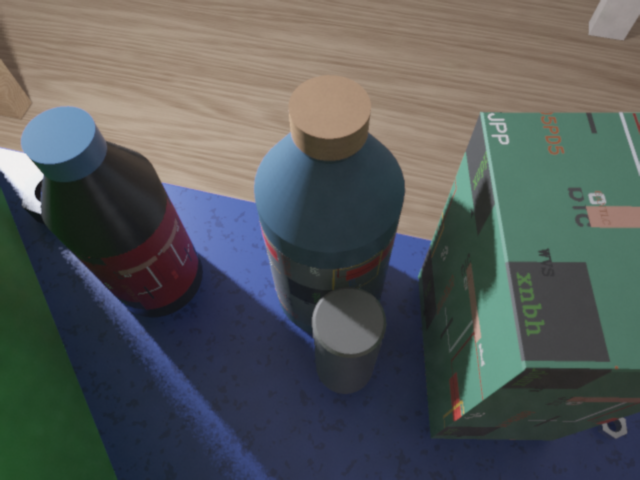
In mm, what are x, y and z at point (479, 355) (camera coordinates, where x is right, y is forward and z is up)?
(61, 199, -44)

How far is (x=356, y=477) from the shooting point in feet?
0.94

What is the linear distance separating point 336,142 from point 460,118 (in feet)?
3.57

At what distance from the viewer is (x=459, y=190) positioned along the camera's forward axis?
0.23 m

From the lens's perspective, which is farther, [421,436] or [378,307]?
[421,436]

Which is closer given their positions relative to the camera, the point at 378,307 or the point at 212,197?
the point at 378,307

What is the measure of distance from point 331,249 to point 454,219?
63 millimetres

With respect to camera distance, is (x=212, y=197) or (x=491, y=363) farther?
(x=212, y=197)

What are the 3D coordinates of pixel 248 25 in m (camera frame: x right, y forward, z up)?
(-0.186, 1.351, 0.557)

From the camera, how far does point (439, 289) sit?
27.3 centimetres

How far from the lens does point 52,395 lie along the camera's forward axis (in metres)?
0.26

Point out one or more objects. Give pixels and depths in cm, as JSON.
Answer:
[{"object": "bottle", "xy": [112, 213], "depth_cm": 23.6}, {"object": "box", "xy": [536, 279], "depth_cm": 16.7}]

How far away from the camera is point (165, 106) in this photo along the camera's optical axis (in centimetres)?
122.6

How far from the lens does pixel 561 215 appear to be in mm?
178

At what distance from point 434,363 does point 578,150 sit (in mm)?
141

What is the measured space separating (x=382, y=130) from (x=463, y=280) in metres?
1.00

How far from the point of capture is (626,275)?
16.7 centimetres

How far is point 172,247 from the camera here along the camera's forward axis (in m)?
0.28
